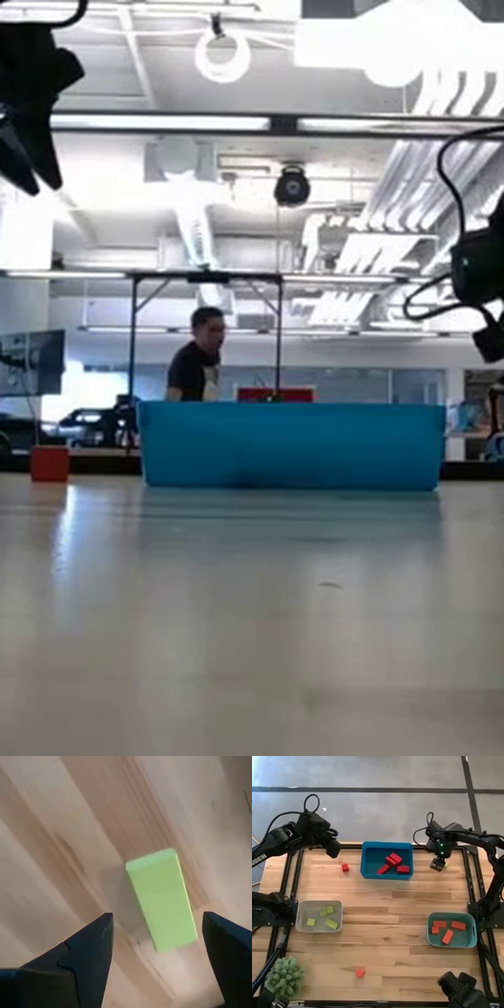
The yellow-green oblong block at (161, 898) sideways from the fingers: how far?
0.3 cm right

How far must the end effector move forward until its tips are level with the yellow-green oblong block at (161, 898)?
roughly 2.9 cm

